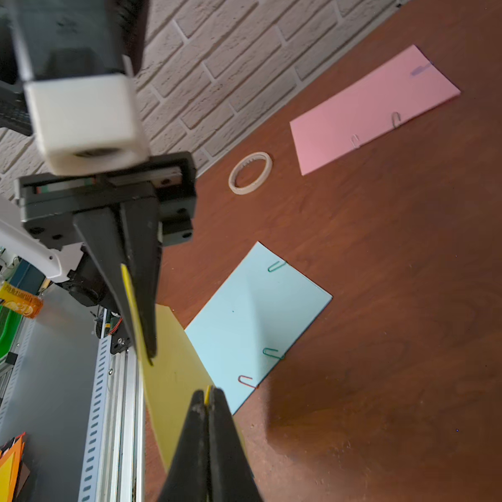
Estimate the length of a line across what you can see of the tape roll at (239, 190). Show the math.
Physical span: about 9.2 cm
Edges: (232, 191), (268, 155)
Apparent span = sqrt((268 - 232)^2 + (191 - 155)^2) = 51 px
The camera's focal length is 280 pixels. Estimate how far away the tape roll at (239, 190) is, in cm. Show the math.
Distance from the camera = focal length * physical span / apparent span = 280 * 9.2 / 51 = 50.5 cm
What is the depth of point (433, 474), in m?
0.211
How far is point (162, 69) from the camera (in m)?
0.597
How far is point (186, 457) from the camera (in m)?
0.069
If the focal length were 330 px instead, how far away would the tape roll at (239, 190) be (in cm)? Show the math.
Distance from the camera = focal length * physical span / apparent span = 330 * 9.2 / 51 = 59.5 cm
